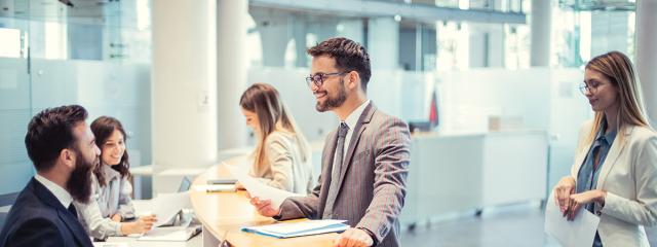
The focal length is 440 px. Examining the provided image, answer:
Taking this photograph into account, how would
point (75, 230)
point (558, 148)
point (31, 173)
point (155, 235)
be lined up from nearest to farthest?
1. point (75, 230)
2. point (155, 235)
3. point (31, 173)
4. point (558, 148)

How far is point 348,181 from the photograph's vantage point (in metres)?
1.63

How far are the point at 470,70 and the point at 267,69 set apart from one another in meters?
3.86

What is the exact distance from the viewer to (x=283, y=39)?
934 centimetres

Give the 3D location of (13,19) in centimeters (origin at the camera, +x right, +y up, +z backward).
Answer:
(-220, 73, -311)

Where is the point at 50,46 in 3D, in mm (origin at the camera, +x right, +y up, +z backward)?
(-2273, 626, -3639)

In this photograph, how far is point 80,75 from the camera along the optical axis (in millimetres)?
4738

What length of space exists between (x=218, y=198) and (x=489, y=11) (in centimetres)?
745

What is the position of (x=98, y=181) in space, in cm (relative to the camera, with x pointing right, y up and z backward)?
(-136, -34, -263)

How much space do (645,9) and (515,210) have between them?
3.78 meters

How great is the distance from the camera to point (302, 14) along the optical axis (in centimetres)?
928

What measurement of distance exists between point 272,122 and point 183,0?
5.92ft

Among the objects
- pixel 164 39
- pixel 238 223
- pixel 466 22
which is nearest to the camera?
pixel 238 223

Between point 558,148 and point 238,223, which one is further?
point 558,148

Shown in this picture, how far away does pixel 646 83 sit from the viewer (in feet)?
9.39

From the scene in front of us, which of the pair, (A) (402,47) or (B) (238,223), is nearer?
(B) (238,223)

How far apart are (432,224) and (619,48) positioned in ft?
8.91

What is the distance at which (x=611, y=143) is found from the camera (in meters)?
2.06

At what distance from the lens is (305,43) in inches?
370

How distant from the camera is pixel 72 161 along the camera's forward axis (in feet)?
5.28

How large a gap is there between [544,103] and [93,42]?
629 cm

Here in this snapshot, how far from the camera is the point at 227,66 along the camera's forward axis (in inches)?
239

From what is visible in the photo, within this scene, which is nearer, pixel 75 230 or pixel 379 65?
pixel 75 230
